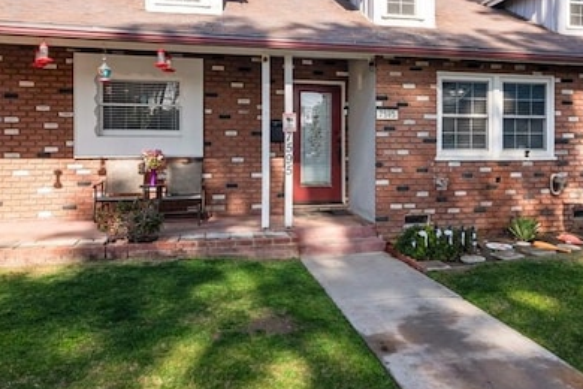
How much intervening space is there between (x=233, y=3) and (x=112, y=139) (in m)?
3.08

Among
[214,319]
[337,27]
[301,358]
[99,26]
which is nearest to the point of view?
[301,358]

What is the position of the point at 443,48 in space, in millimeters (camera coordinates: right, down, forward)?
(2189, -2100, 7405)

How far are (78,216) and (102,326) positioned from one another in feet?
14.7

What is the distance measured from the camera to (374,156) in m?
7.83

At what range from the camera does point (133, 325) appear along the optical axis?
4.66m

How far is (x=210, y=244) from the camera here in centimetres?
709

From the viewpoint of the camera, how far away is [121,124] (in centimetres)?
874

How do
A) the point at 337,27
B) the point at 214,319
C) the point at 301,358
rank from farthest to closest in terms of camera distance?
1. the point at 337,27
2. the point at 214,319
3. the point at 301,358

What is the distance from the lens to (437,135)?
26.1ft

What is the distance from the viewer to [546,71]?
8.23 meters

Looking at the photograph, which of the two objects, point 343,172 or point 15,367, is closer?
point 15,367

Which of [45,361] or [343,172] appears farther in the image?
[343,172]

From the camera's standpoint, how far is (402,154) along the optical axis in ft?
25.8

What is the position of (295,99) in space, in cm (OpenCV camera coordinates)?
(8, -166, 924)

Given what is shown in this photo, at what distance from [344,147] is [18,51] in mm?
5287

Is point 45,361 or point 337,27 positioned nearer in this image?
point 45,361

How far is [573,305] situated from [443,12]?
6518mm

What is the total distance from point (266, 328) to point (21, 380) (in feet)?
5.64

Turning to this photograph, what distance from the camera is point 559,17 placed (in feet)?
29.9

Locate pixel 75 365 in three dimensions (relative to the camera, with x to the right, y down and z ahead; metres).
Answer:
(-1.45, 1.15, 3.92)

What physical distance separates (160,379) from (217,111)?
19.1 ft

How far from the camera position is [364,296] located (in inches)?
215
